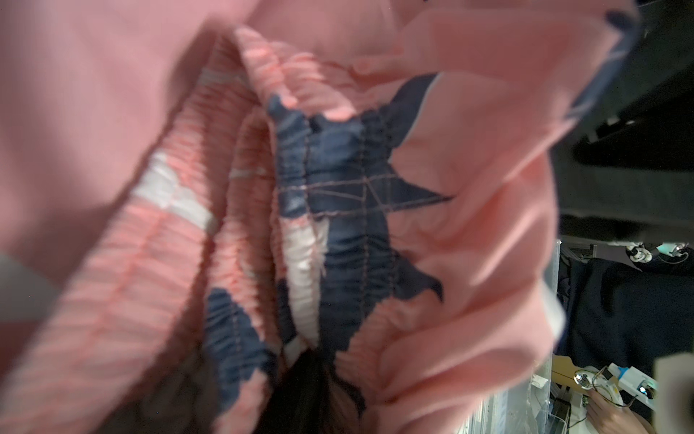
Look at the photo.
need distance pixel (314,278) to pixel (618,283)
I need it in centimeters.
They're about 119.7 cm apart.
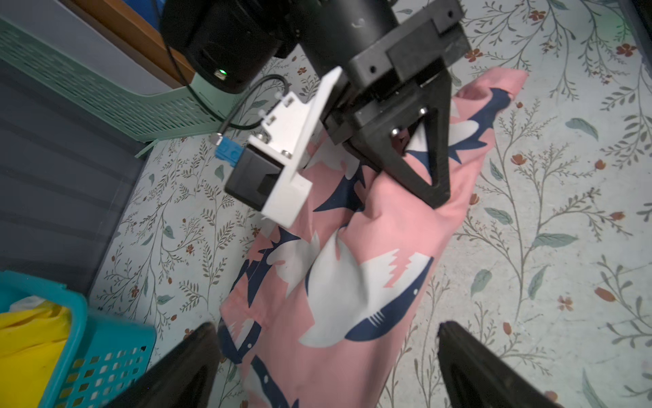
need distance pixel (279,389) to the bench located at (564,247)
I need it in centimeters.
They're about 25.1 cm apart.
